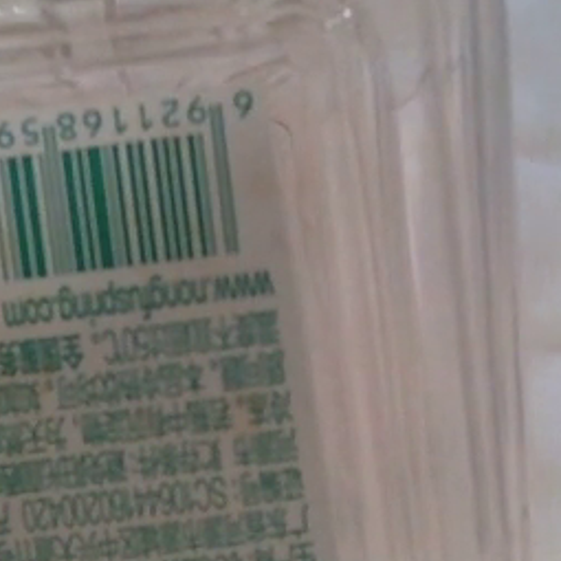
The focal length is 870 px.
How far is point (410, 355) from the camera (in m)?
0.203
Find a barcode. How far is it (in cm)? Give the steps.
Location: (49, 212)
Edge pixels: (50, 128), (68, 274)
Span in the image = sqrt((68 - 50)**2 + (274 - 128)**2) = 147 px
Physical span ~ 1.1 cm
Depth = focal length * physical span / span in the image = 870 * 1.1 / 147 = 6.5 cm
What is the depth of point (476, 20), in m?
0.204
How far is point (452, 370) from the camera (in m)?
0.201
